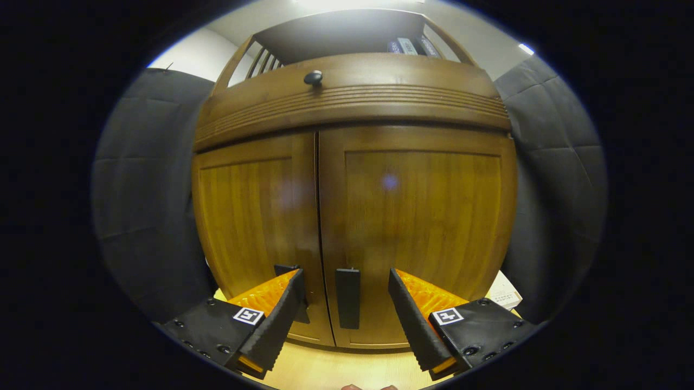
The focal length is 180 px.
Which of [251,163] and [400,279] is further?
[251,163]

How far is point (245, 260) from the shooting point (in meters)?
0.255

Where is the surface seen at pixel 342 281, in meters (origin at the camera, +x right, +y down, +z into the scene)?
(-0.007, 0.124, 0.207)

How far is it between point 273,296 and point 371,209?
0.501 ft

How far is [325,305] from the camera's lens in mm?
242

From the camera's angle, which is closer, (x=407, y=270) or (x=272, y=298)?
(x=272, y=298)

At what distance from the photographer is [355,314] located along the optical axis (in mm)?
211

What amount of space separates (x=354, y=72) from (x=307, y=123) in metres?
0.113

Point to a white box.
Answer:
[503,293]

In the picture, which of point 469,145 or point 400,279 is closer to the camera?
point 400,279

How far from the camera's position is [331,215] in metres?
0.219

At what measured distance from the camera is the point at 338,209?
0.710 ft

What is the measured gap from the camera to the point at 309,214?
8.80 inches

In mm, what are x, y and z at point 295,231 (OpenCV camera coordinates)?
(-72, 50, 230)

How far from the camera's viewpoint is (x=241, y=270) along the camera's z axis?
261 mm

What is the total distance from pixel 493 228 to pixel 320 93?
32.5 cm

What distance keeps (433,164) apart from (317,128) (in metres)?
0.157

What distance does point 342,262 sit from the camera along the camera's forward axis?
22.6cm
